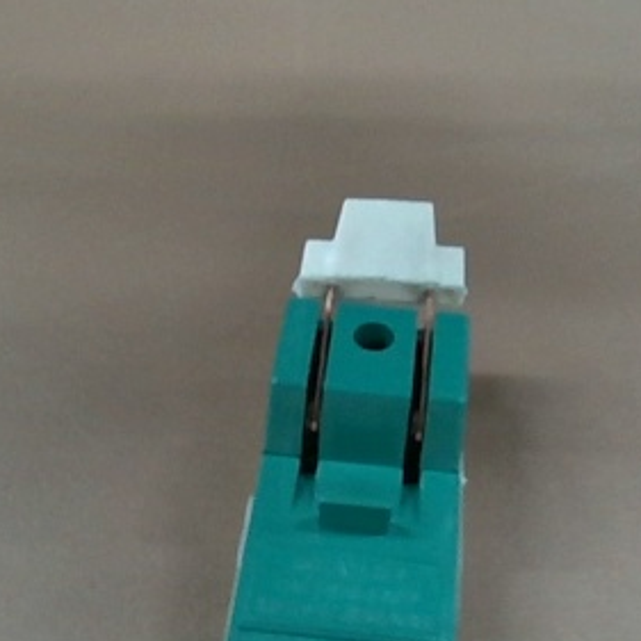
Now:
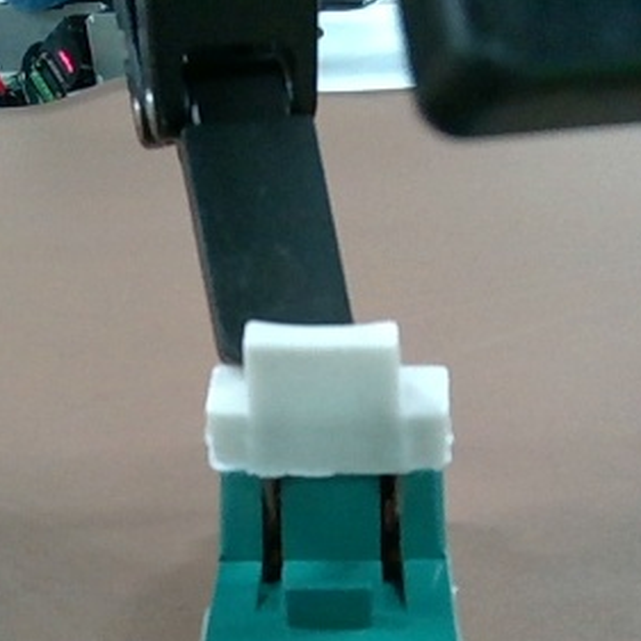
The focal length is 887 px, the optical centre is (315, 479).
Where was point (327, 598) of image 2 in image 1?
[352, 511]
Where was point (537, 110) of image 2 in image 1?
moved
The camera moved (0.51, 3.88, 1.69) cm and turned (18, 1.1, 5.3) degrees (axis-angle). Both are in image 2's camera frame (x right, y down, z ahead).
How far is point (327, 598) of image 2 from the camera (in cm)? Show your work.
In image 1: (352, 511)
Lens distortion: small
With the camera's turn undone = (352, 511) rotated by (-18, -1.1, -5.3) degrees = (353, 799)
Disparity in y = 799 - 598 = 201 px
Pixels from centre = 799 - 479 = 320 px
Depth = (focal length * move down - pixels from centre * move ahead) / disparity = (887 * 3.88 - 320 * 1.69) / 201 = (3441.56 - 540.8) / 201 = 2900.76 / 201 = 14.4 cm
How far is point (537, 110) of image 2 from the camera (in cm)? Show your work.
In image 1: it moved, so can't triangulate
Estimated depth: about 9.3 cm
